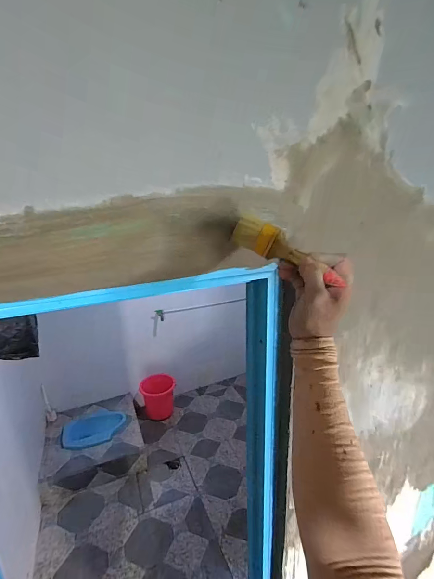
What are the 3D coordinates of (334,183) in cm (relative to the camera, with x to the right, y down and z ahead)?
(20.8, -18.7, 53.6)

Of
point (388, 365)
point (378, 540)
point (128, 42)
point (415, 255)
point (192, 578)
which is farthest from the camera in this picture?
point (192, 578)

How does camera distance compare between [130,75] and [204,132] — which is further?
[204,132]

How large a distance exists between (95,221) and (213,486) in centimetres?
250.8

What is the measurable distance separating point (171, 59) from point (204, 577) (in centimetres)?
239.0

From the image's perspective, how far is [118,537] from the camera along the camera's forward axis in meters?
2.00

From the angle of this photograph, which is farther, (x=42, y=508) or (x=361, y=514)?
(x=42, y=508)

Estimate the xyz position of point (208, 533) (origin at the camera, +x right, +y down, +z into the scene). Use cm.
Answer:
(-5.9, 161.0, 199.9)

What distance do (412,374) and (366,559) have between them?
24.83 inches

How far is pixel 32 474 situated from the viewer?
2.25 m

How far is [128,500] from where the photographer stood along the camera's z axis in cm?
226.8

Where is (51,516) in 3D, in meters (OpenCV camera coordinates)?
(-1.171, 1.600, 2.138)

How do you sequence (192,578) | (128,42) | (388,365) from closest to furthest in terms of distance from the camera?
(128,42) < (388,365) < (192,578)

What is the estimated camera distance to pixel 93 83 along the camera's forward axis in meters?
0.39

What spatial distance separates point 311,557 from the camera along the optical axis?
31.3 centimetres

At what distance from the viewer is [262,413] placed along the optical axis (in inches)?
26.30

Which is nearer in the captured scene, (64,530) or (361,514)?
(361,514)

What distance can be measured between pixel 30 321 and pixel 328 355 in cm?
142.9

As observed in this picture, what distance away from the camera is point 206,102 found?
0.45 m

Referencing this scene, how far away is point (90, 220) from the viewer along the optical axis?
403mm

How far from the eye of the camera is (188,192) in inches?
17.30

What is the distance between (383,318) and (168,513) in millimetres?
2227

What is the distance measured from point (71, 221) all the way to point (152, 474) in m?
2.63
